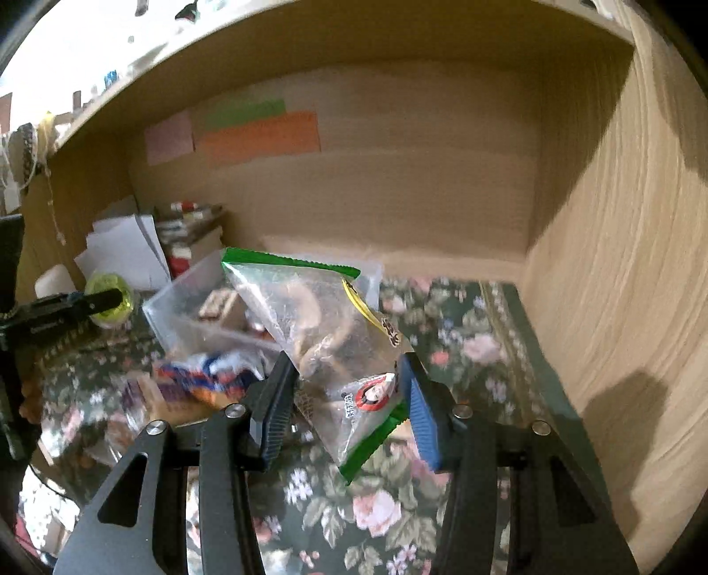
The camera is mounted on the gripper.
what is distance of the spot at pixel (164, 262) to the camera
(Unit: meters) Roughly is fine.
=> 0.38 m.
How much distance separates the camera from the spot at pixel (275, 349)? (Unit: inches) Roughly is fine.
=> 8 in.
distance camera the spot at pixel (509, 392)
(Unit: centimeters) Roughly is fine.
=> 23 cm.
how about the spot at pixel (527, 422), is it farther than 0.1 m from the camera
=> Yes.
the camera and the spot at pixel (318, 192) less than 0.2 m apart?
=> No.
